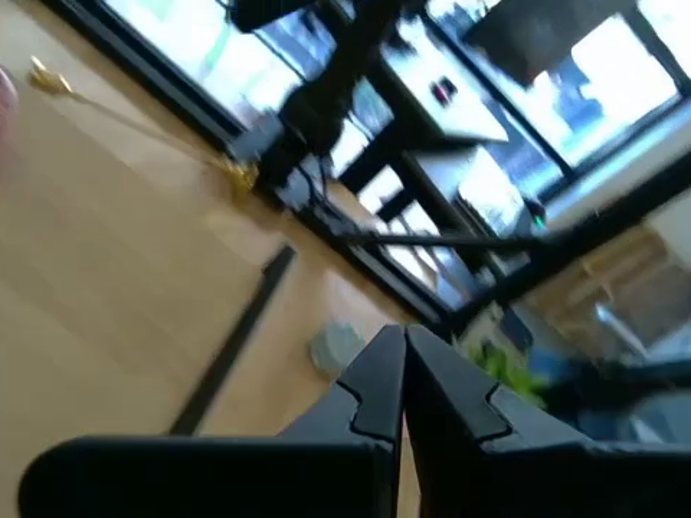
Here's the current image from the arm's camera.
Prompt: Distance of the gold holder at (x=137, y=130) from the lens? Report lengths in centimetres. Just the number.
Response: 55.8

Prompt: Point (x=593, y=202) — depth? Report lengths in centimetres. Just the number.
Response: 320.4

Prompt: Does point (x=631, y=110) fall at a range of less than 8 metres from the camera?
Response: Yes.

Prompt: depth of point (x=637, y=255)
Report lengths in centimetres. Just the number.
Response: 323.6

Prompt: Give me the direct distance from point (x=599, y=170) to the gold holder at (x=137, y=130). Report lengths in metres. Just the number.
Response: 3.400

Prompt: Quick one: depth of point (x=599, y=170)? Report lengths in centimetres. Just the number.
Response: 323.5

